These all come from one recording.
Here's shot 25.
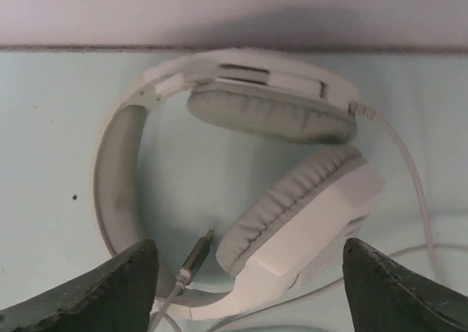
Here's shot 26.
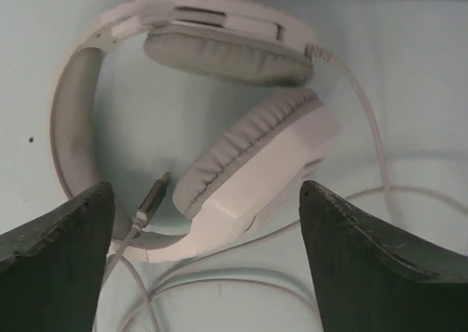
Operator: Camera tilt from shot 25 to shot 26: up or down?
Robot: down
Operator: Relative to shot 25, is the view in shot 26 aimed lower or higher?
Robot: lower
